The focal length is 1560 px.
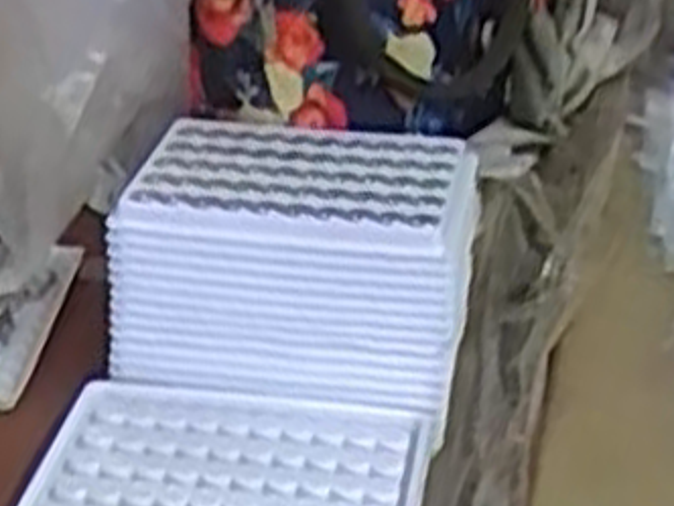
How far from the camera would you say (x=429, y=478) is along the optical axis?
0.550m

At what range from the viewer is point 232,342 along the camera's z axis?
575 mm

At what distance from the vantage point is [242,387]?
56.9 cm

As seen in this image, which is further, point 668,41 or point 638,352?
point 668,41

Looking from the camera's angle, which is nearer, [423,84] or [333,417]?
[333,417]

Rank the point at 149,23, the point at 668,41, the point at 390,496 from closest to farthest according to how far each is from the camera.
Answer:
the point at 390,496
the point at 149,23
the point at 668,41

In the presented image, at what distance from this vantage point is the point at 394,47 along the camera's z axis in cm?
71.5

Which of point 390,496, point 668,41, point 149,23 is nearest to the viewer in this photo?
point 390,496

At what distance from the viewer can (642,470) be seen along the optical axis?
0.506 m

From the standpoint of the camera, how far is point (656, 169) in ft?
2.258

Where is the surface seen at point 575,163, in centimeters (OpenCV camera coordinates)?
(11.3, -4.2, 73.8)

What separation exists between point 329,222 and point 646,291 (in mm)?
127

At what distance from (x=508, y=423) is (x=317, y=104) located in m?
0.194

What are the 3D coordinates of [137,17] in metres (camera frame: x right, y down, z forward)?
(-0.087, -0.103, 0.680)

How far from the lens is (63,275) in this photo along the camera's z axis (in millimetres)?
679

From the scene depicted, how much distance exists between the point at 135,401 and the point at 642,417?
0.182m

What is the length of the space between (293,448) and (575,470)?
102 millimetres

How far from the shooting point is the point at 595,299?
608 mm

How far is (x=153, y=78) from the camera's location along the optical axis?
2.336 ft

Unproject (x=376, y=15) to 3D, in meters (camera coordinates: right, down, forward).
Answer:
(0.018, -0.110, 0.721)

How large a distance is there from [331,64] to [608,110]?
0.169m

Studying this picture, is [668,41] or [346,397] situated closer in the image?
[346,397]

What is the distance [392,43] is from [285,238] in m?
0.175
